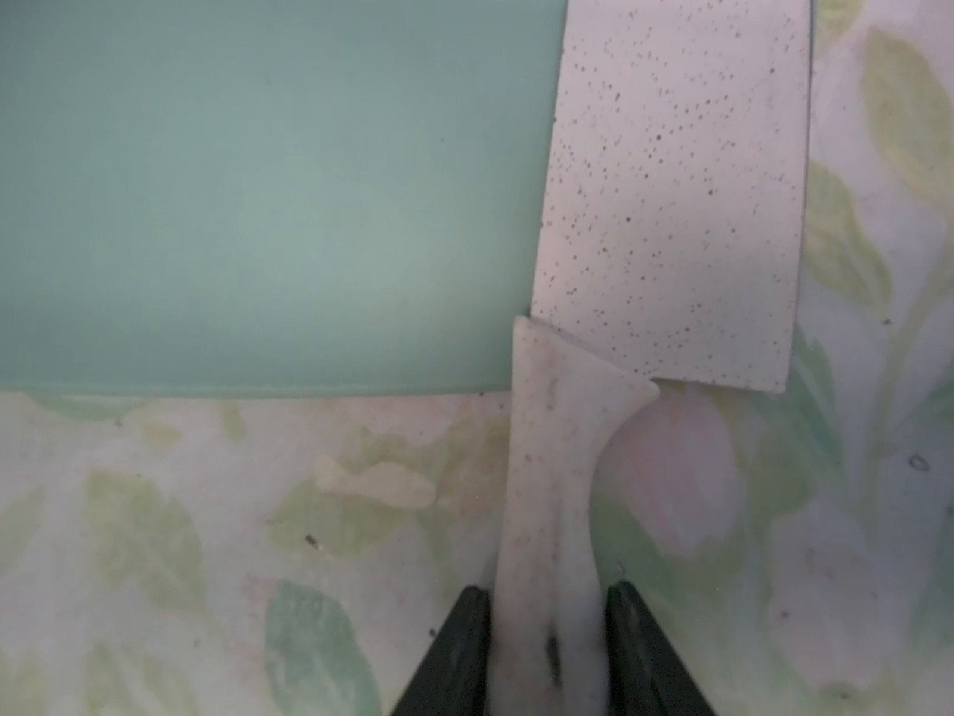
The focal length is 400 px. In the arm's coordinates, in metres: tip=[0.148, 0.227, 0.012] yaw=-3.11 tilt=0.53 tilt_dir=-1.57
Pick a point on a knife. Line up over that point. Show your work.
Knife: at (673, 187)
Where the gripper would land: (532, 593)
Gap right in the image ≈ 0.036 m
Gap up in the image ≈ 0.094 m
Image right, in the arm's axes = (cos(yaw), sin(yaw)) = (cos(-3.11), sin(-3.11)) = (-1.000, -0.032)
Image up, in the arm's axes = (-sin(yaw), cos(yaw)) = (0.032, -1.000)
Move = gap right × image right + gap up × image up = 0.036 × (-1.000, -0.032) + 0.094 × (0.032, -1.000) = (-0.033, -0.095) m
New position = tip + move = (0.148, 0.227) + (-0.033, -0.095) = (0.115, 0.132) m
Distance to move = √((-0.033)² + (-0.095)²) = 0.101 m
Lined up before the move (within 0.02 m)? 0.101 ≥ 0.02, so no
